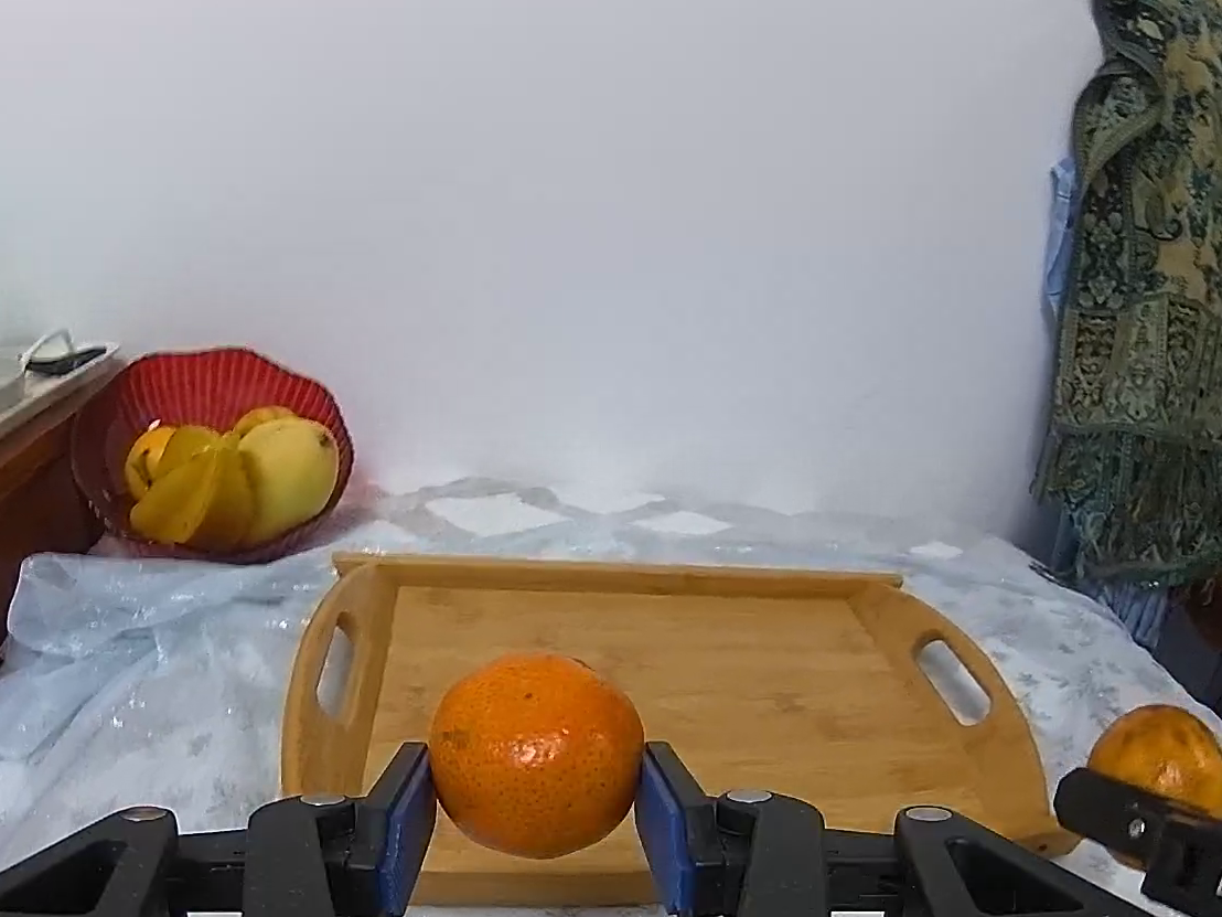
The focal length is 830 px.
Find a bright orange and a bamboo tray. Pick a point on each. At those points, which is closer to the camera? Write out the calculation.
Bright orange: at (535, 745), depth ≈ 13.0 cm
Bamboo tray: at (780, 681), depth ≈ 44.7 cm
Depths: 13.0 < 44.7
Closer: bright orange
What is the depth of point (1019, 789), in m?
0.34
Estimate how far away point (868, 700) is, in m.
0.43
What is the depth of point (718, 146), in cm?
64.4
